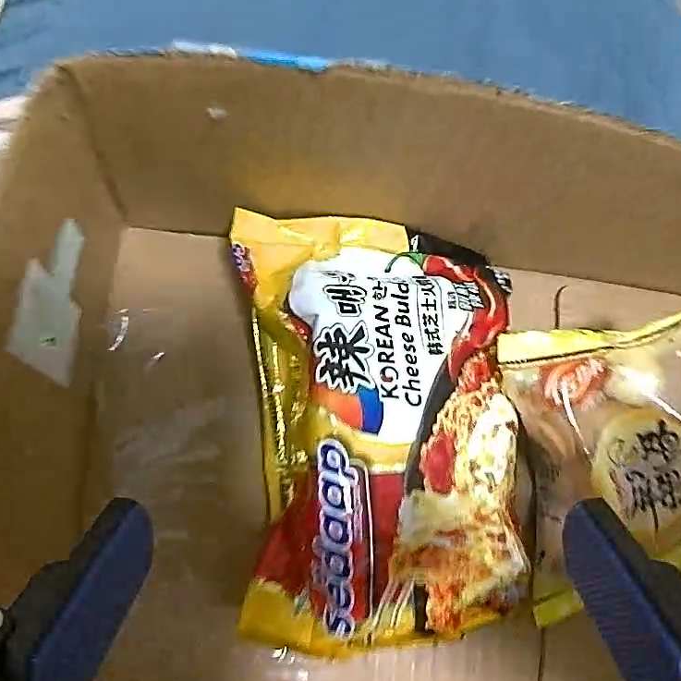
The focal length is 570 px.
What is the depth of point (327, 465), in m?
0.18
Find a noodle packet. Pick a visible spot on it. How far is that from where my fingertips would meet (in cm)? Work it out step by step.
Where the fingertips would meet: at (353, 490), depth ≈ 13.1 cm
Noodle packet: at (388, 419), depth ≈ 19.2 cm
Ahead = object depth − fingertip depth = 19.2 − 13.1 = 6.1 cm
Right of the fingertips ≈ 1.2 cm
Down from the fingertips ≈ -0.9 cm
Distance = √(ahead² + right² + down²) = √(6.1² + 1.2² + (-0.9)²) = 6.3 cm
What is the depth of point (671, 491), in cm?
19.2
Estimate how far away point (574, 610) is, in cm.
21.3
